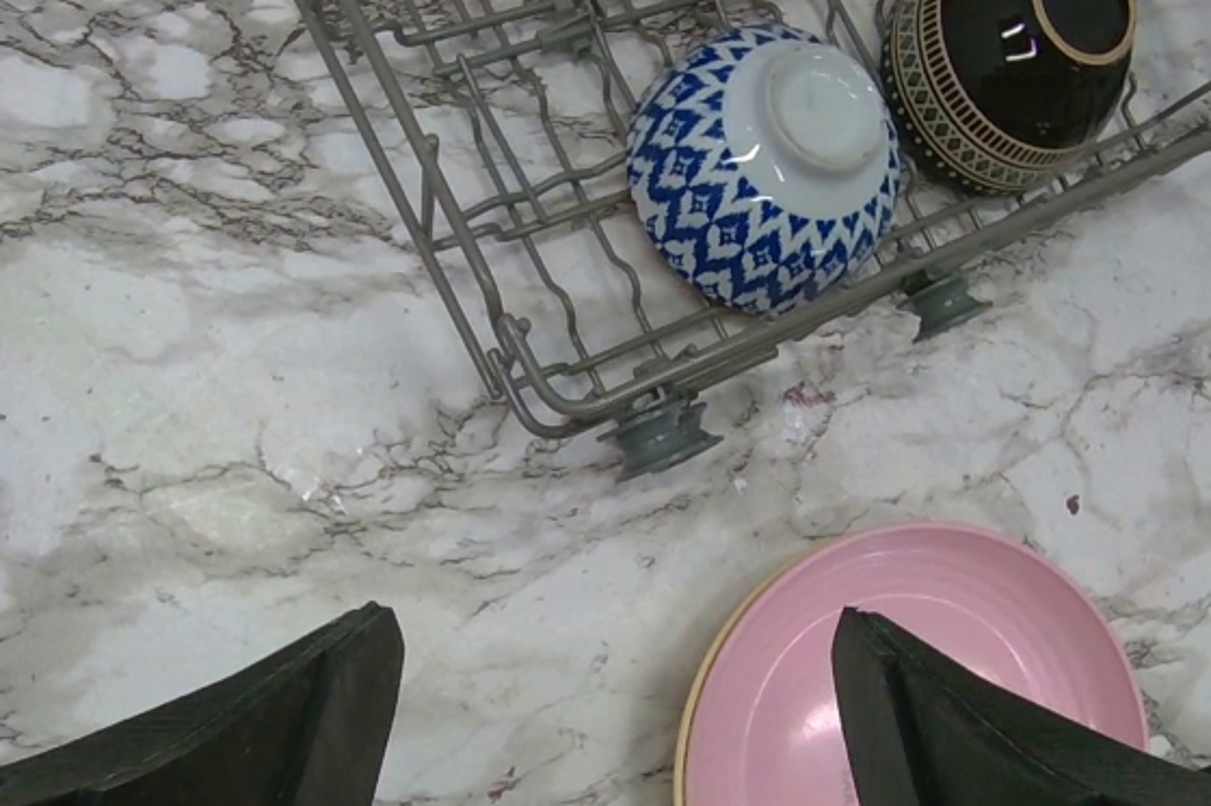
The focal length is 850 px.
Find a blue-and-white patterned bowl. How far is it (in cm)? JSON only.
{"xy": [764, 158], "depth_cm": 30.3}
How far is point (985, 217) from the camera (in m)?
0.404
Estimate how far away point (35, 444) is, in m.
0.287
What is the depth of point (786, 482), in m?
0.364
